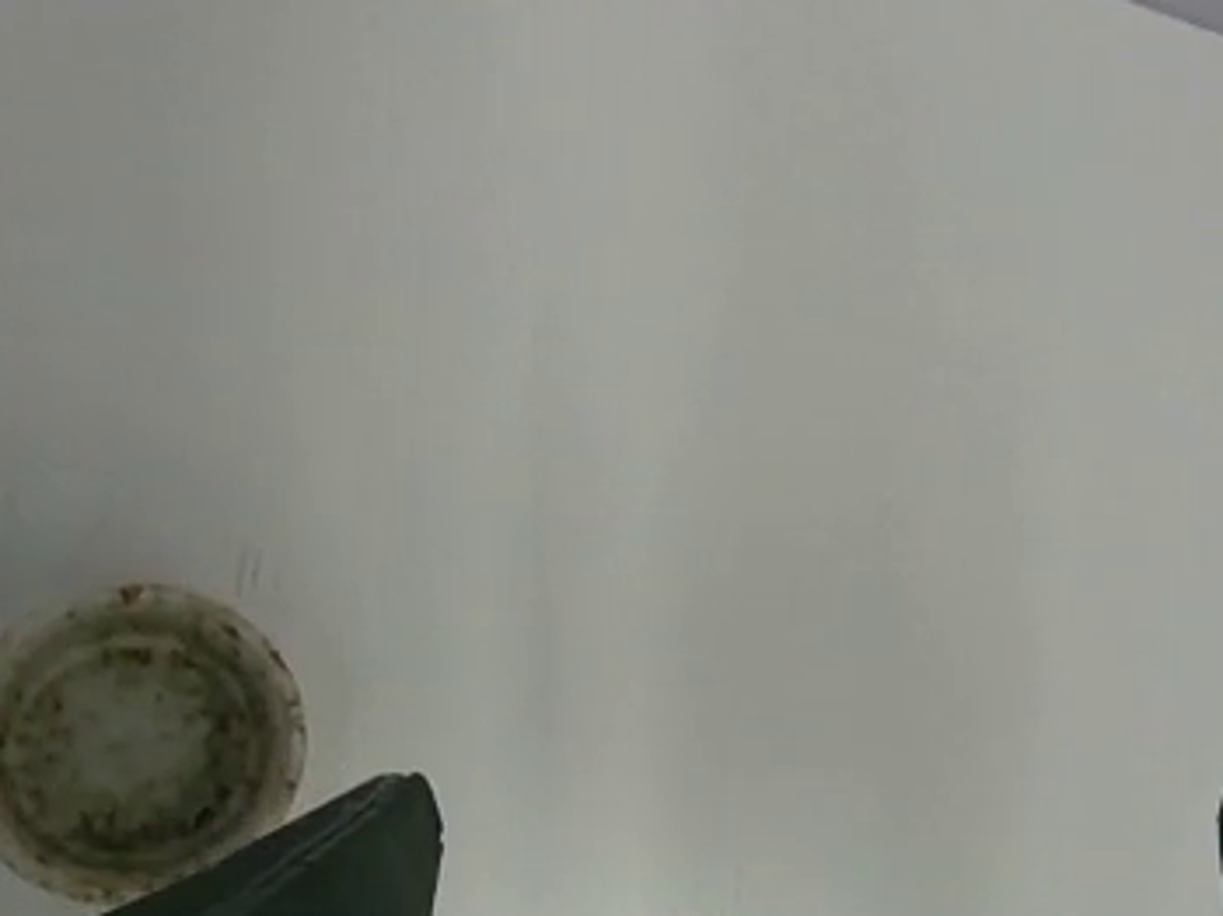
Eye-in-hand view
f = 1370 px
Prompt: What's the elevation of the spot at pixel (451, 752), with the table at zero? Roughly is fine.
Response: About 0 millimeters.

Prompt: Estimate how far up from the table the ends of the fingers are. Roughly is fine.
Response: About 244 millimeters.

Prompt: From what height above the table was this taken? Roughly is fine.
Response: About 379 millimeters.

